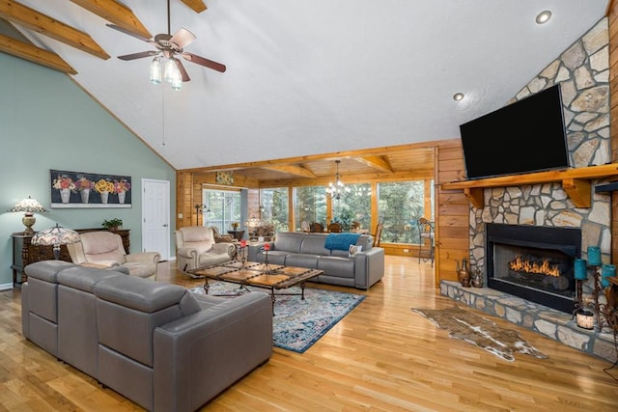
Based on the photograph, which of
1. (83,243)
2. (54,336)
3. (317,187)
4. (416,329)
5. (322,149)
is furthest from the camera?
(317,187)

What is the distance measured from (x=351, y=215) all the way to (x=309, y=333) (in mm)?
6315

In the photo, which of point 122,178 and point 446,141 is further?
point 122,178

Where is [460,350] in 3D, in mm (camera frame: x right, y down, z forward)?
(1381, 1324, 2643)

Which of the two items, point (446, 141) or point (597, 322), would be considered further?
point (446, 141)

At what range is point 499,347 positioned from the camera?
2691mm

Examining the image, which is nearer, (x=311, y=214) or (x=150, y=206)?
(x=150, y=206)

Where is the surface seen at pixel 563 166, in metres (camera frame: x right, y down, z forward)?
(2.49, -0.39, 2.83)

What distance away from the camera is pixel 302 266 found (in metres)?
5.06

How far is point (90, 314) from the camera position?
2053mm

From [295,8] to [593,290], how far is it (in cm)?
417

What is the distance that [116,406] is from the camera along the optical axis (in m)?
1.91

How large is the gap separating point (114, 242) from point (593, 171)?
6199 mm

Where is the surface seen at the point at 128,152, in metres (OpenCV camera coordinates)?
(-4.20, -1.24, 6.73)

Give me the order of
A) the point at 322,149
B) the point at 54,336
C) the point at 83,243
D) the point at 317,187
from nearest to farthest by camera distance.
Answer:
1. the point at 54,336
2. the point at 83,243
3. the point at 322,149
4. the point at 317,187

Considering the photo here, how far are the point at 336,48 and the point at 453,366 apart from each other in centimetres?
354

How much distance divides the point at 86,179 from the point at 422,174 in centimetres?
793

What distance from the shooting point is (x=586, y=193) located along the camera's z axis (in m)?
2.81

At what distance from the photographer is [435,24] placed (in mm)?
2988

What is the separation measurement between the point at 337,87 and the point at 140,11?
278 cm

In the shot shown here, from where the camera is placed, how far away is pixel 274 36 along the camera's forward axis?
356 centimetres

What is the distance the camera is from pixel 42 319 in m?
2.54

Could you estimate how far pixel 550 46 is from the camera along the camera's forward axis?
302cm
